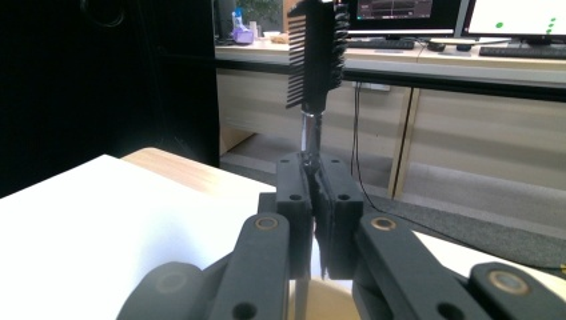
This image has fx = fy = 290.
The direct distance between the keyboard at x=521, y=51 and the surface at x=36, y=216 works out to 162 centimetres.
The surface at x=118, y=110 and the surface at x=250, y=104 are 70 centimetres apart.
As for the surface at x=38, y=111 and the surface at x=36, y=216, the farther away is the surface at x=38, y=111.
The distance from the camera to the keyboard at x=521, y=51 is 117 centimetres.
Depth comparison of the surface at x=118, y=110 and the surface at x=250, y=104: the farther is the surface at x=250, y=104.
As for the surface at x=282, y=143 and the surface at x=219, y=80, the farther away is the surface at x=282, y=143.
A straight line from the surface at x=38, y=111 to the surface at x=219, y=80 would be 91 centimetres long.
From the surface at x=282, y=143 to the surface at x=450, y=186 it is 111 centimetres.
